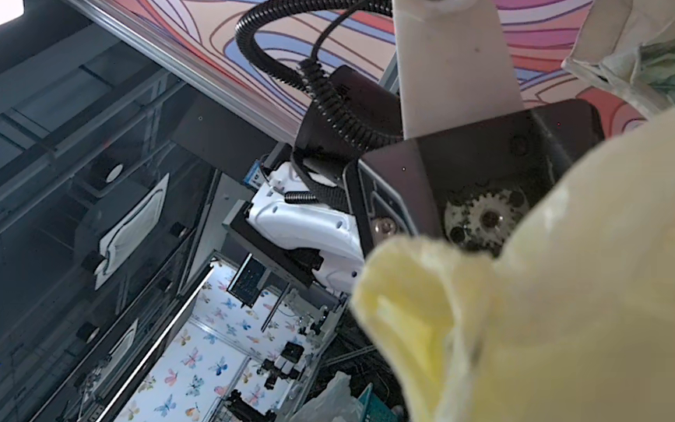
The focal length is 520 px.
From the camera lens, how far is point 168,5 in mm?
848

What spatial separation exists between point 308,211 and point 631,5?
0.29 meters

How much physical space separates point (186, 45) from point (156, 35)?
51 millimetres

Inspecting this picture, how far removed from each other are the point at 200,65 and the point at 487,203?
79.0 cm

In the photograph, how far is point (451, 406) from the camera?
0.259 feet

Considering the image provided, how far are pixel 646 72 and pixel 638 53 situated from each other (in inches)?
0.76

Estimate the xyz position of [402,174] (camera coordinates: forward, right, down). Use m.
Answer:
(0.154, 0.019, -0.011)

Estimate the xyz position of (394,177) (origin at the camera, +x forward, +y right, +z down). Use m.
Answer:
(0.155, 0.017, -0.009)

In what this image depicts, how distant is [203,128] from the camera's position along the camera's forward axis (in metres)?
1.02

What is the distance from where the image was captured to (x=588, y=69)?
334 mm

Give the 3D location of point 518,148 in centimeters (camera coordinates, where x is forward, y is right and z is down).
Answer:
(17.8, 6.4, -2.1)

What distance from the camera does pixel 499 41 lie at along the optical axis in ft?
0.59

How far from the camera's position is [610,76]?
0.986 ft

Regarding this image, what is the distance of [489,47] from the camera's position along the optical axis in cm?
18.2

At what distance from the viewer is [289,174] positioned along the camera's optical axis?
49.4 cm

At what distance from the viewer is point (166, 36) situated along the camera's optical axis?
0.89 meters

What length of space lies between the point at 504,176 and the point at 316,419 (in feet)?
4.26
